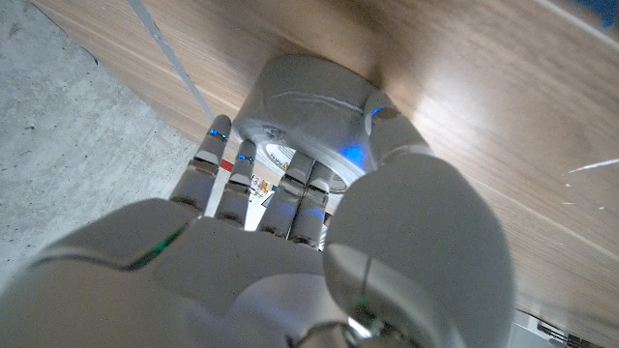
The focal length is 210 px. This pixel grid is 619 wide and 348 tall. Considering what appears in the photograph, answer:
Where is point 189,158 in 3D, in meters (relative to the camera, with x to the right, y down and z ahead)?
(-0.455, -0.076, 0.840)

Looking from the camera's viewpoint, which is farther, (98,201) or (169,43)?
(98,201)

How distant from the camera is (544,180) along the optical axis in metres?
0.14

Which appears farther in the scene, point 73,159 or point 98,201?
point 98,201

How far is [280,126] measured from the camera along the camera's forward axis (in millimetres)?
121

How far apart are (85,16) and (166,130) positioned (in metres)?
0.44

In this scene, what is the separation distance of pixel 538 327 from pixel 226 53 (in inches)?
48.74

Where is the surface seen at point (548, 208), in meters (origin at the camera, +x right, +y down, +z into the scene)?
(0.190, 0.021, 0.167)

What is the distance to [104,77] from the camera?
0.41 m

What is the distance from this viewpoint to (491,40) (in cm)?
8.7

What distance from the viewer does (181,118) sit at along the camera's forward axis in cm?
48.8

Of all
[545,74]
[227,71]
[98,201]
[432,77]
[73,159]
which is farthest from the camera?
[98,201]

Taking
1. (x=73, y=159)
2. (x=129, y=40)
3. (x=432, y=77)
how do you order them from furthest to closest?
(x=73, y=159), (x=129, y=40), (x=432, y=77)

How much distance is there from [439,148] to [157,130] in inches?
27.19

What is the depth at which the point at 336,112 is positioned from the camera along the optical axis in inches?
4.61

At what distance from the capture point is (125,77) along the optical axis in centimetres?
39.8

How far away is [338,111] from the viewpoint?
11.7 cm

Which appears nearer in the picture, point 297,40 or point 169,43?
point 297,40

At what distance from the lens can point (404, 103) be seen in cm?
13.9

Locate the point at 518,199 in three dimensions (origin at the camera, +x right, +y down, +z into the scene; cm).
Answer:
(17.4, 1.5, 17.5)

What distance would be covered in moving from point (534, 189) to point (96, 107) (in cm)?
64.8

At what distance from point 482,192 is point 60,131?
2.056ft

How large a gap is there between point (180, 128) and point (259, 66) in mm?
544
